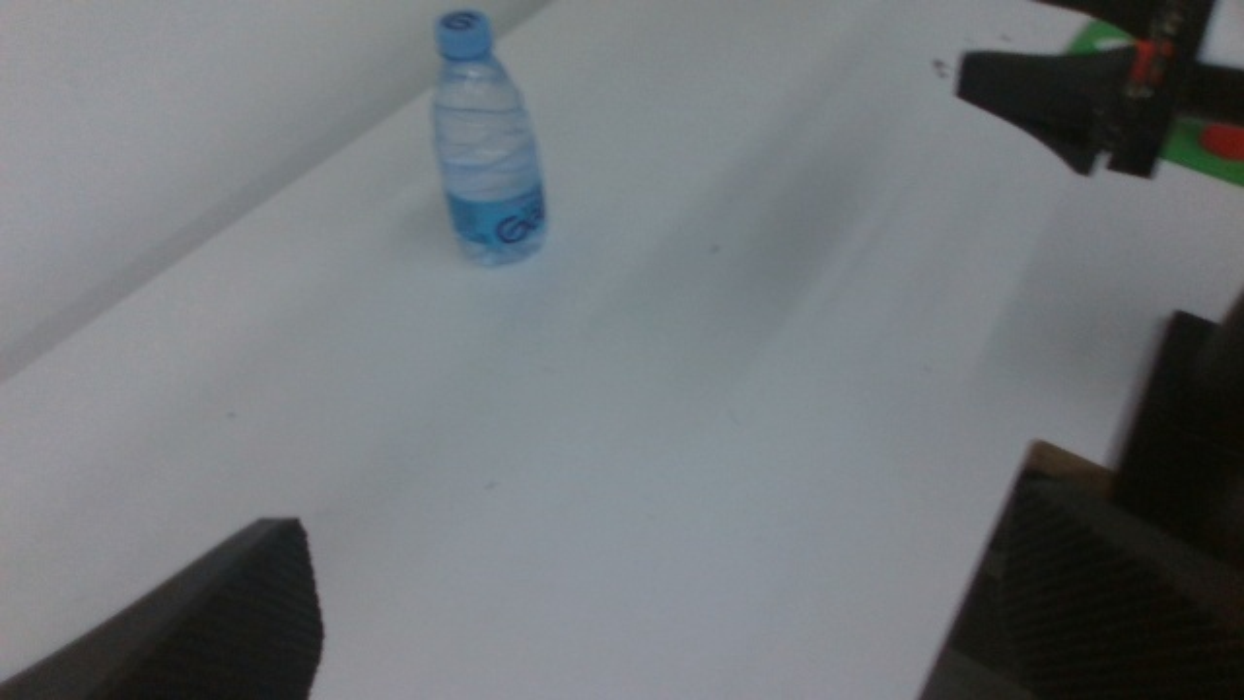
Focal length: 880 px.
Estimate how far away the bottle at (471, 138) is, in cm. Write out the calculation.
Real size: about 5.8 cm
Endpoints: (435, 146), (528, 128)
Size in pixels = sqrt((528 - 435)^2 + (146 - 128)^2) = 95 px
Depth = focal length * real size / size in pixels = 880 * 5.8 / 95 = 53.7 cm
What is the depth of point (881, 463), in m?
0.500
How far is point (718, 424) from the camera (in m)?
0.520
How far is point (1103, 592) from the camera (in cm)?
9.7
